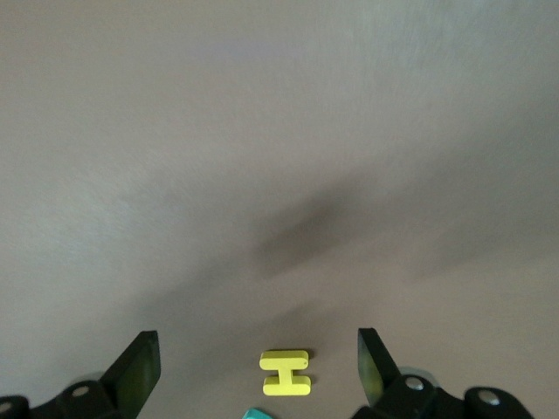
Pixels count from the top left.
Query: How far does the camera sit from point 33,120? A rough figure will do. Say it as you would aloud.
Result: twenty centimetres
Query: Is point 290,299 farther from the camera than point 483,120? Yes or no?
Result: yes
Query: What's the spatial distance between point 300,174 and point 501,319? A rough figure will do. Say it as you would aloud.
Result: fifteen centimetres
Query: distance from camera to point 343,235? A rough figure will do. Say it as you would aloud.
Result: twenty centimetres
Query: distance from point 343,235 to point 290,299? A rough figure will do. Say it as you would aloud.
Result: five centimetres
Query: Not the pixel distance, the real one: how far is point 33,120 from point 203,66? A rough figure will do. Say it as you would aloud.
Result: eleven centimetres
